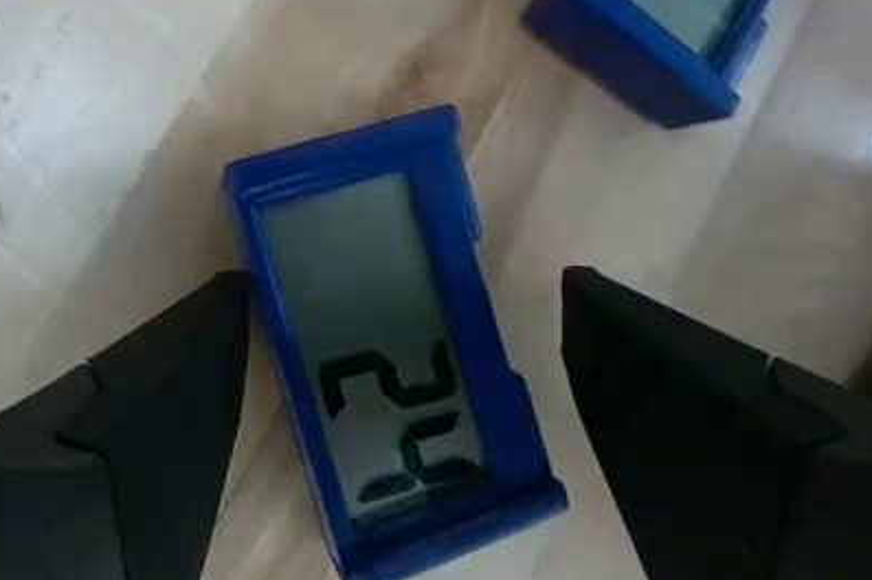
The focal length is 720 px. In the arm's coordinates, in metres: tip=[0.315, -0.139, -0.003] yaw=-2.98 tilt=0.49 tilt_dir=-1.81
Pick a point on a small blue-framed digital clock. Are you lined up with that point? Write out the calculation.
Small blue-framed digital clock: at (431, 480)
Where the gripper would land: (421, 313)
Error right in the image ≈ 0.000 m
Error up in the image ≈ -0.024 m
Image right, in the arm's axes = (cos(yaw), sin(yaw)) = (cos(-2.98), sin(-2.98)) = (-0.987, -0.161)
Image up, in the arm's axes = (-sin(yaw), cos(yaw)) = (0.161, -0.987)
Move = error right * image right + error up * image up = 0.000 * (-0.987, -0.161) + (-0.024) * (0.161, -0.987) = (-0.004, 0.024) m
New position = tip + move = (0.315, -0.139) + (-0.004, 0.024) = (0.311, -0.115) m
Distance to move = sqrt((-0.004)^2 + 0.024^2) = 0.024 m
Lined up (within 0.02 m)? 0.024 >= 0.02, so no
